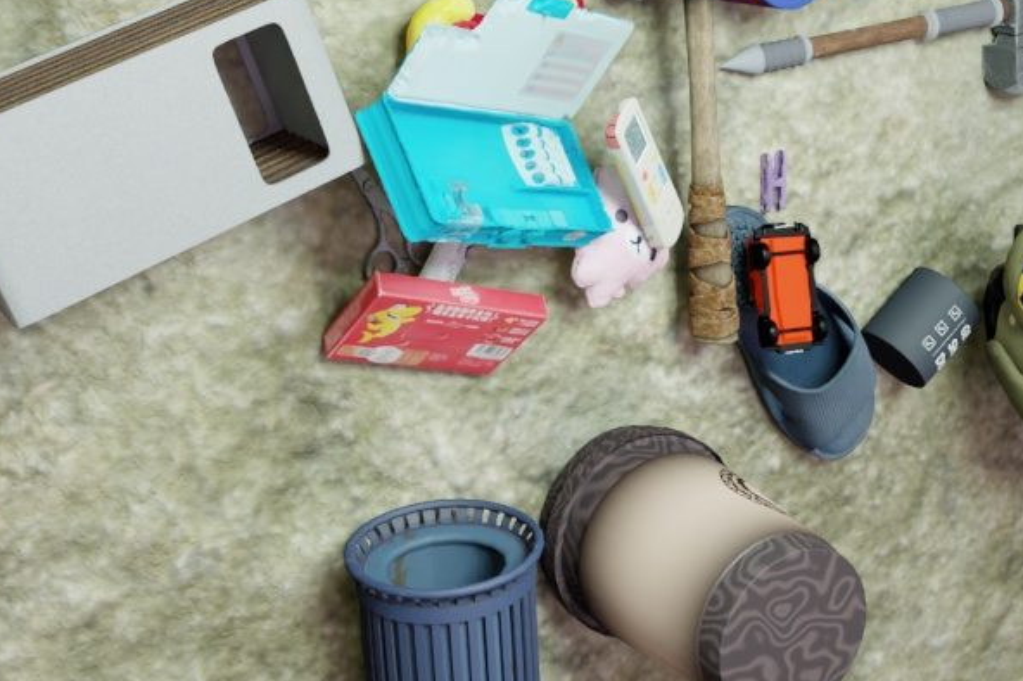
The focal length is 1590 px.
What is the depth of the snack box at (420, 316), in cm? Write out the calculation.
Opposite edges: (339, 313), (531, 335)
True span across the view ~ 13.5 cm
Span in the image = sqrt((531 - 339)**2 + (335 - 313)**2) = 193 px
Depth = focal length * true span / span in the image = 1590 * 13.5 / 193 = 111.2 cm
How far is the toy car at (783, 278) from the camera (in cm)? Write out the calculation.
Opposite edges: (780, 224), (788, 350)
True span across the view ~ 9.7 cm
Span in the image = sqrt((788 - 780)**2 + (350 - 224)**2) = 126 px
Depth = focal length * true span / span in the image = 1590 * 9.7 / 126 = 122.4 cm
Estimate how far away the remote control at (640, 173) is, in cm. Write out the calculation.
Opposite edges: (617, 109), (673, 244)
True span across the view ~ 10.5 cm
Span in the image = sqrt((673 - 617)**2 + (244 - 109)**2) = 146 px
Depth = focal length * true span / span in the image = 1590 * 10.5 / 146 = 114.3 cm
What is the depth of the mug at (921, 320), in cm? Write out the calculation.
Opposite edges: (958, 286), (883, 369)
True span across the view ~ 9.7 cm
Span in the image = sqrt((958 - 883)**2 + (369 - 286)**2) = 112 px
Depth = focal length * true span / span in the image = 1590 * 9.7 / 112 = 137.7 cm
